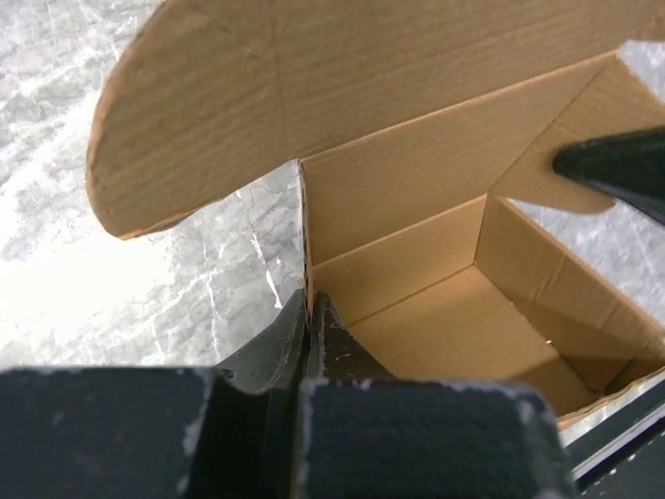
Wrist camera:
Operator: What's the z-distance of the spot at (x=582, y=270) from the camera? Measure in millimetres. Format: JSON
Robot: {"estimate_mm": 168}
Operator: Can you tell how far the spot at (x=405, y=212) is from the camera? Measure in millimetres. Format: JSON
Robot: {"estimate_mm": 180}
Operator: From where this photo was taken, how far away is the spot at (x=16, y=288)? Measure in millimetres. Format: JSON
Robot: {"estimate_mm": 197}
Operator: I need to know: is the spot at (x=663, y=143) over 70 millimeters from the camera? Format: JSON
Robot: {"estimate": true}
Operator: Pick the farther one: the spot at (x=156, y=301) or the spot at (x=254, y=428). Format: JSON
Robot: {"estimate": "spot at (x=156, y=301)"}
